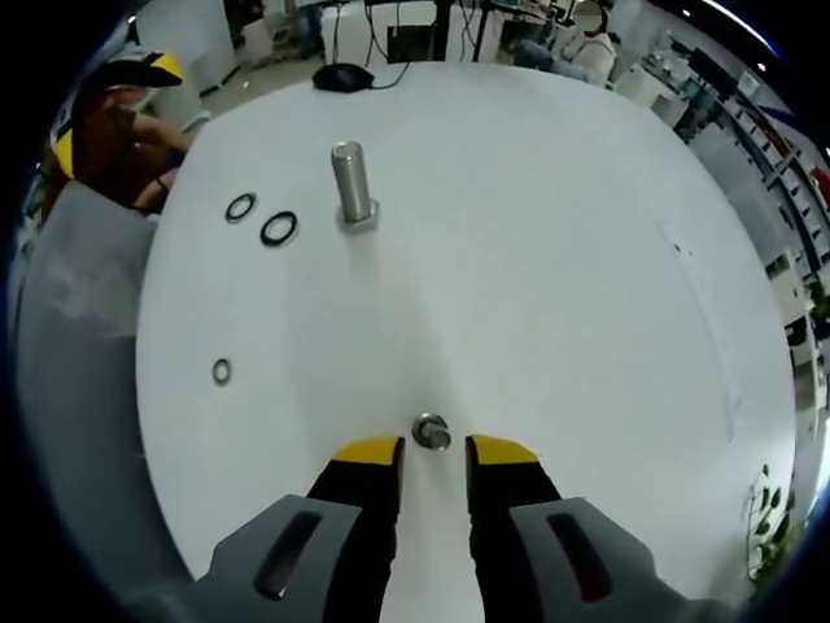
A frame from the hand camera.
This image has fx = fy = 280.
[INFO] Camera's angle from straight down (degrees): 21
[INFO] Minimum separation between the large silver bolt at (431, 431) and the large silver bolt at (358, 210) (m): 0.129
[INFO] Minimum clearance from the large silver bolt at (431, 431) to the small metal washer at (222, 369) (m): 0.128
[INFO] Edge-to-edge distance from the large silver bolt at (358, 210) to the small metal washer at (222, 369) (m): 0.127
